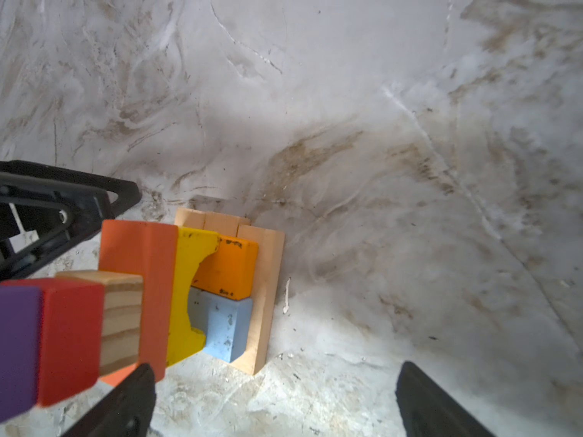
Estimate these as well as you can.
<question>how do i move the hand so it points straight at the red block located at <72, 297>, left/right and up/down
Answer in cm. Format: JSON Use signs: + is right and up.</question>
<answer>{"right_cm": -5.8, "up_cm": 3.8}</answer>
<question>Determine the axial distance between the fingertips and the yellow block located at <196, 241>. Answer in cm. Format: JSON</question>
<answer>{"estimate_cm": 4.3}</answer>
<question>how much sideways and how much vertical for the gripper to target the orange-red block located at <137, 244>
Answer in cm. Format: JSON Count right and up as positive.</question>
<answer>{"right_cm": -5.1, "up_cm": 3.9}</answer>
